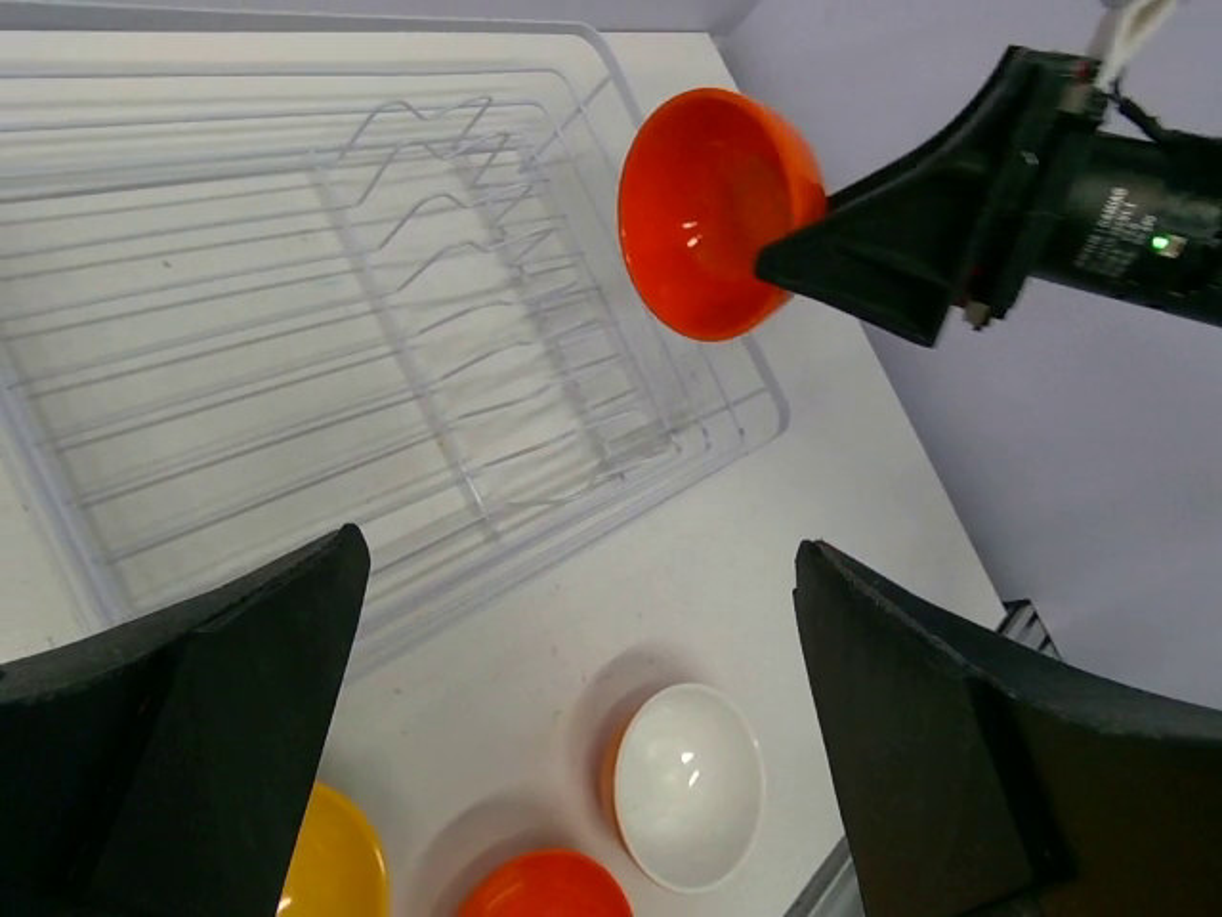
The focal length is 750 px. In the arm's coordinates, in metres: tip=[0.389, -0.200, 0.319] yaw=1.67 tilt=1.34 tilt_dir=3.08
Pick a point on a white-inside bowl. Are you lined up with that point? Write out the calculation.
White-inside bowl: pixel (690, 765)
Spot straight below the gripper: (270, 690)
Gap right in the image: about 0.269 m
Gap up in the image: about -0.028 m
Image right, in the arm's axes = (cos(yaw), sin(yaw)) = (cos(1.67), sin(1.67)) = (-0.099, 0.995)
Image up, in the arm's axes = (-sin(yaw), cos(yaw)) = (-0.995, -0.099)
Move = gap right * image right + gap up * image up = 0.269 * (-0.099, 0.995) + (-0.028) * (-0.995, -0.099) = (0.001, 0.270) m
New position = tip + move = (0.389, -0.200) + (0.001, 0.270) = (0.390, 0.070) m
Distance to move = sqrt(0.001^2 + 0.270^2) = 0.270 m
Lined up (within 0.02 m)? 0.270 >= 0.02, so no
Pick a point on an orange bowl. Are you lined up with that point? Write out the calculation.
Orange bowl: pixel (718, 180)
Spot straight below the gripper: (270, 690)
Gap right in the image: about 0.117 m
Gap up in the image: about 0.223 m
Image right, in the arm's axes = (cos(yaw), sin(yaw)) = (cos(1.67), sin(1.67)) = (-0.099, 0.995)
Image up, in the arm's axes = (-sin(yaw), cos(yaw)) = (-0.995, -0.099)
Move = gap right * image right + gap up * image up = 0.117 * (-0.099, 0.995) + 0.223 * (-0.995, -0.099) = (-0.233, 0.094) m
New position = tip + move = (0.389, -0.200) + (-0.233, 0.094) = (0.156, -0.106) m
Distance to move = sqrt((-0.233)^2 + 0.094^2) = 0.251 m
Lined up (within 0.02 m)? 0.251 >= 0.02, so no
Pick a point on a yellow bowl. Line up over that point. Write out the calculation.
Yellow bowl: pixel (337, 870)
Spot straight below the gripper: (270, 690)
Gap right in the image: about 0.036 m
Gap up in the image: about -0.080 m
Image right, in the arm's axes = (cos(yaw), sin(yaw)) = (cos(1.67), sin(1.67)) = (-0.099, 0.995)
Image up, in the arm's axes = (-sin(yaw), cos(yaw)) = (-0.995, -0.099)
Move = gap right * image right + gap up * image up = 0.036 * (-0.099, 0.995) + (-0.080) * (-0.995, -0.099) = (0.076, 0.044) m
New position = tip + move = (0.389, -0.200) + (0.076, 0.044) = (0.465, -0.156) m
Distance to move = sqrt(0.076^2 + 0.044^2) = 0.088 m
Lined up before moving (within 0.02 m)? 0.088 >= 0.02, so no
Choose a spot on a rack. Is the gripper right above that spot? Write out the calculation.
Rack: pixel (316, 297)
Spot straight below the gripper: (270, 690)
Gap right in the image: about -0.018 m, after correcting for the viewing angle (in raw pixels, the point is right of the landing spot)
Gap up in the image: about 0.230 m
Image right, in the arm's axes = (cos(yaw), sin(yaw)) = (cos(1.67), sin(1.67)) = (-0.099, 0.995)
Image up, in the arm's axes = (-sin(yaw), cos(yaw)) = (-0.995, -0.099)
Move = gap right * image right + gap up * image up = -0.018 * (-0.099, 0.995) + 0.230 * (-0.995, -0.099) = (-0.227, -0.041) m
New position = tip + move = (0.389, -0.200) + (-0.227, -0.041) = (0.162, -0.241) m
Distance to move = sqrt((-0.227)^2 + (-0.041)^2) = 0.231 m
Lined up (within 0.02 m)? 0.231 >= 0.02, so no
